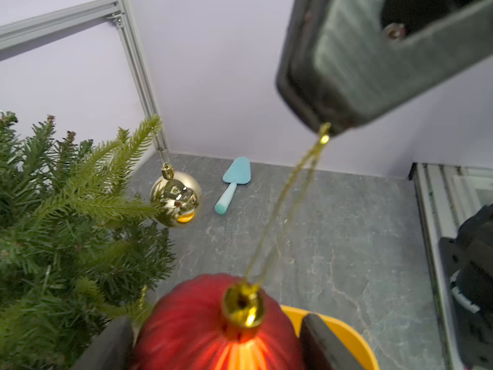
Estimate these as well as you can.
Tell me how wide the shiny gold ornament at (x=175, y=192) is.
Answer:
5.3 centimetres
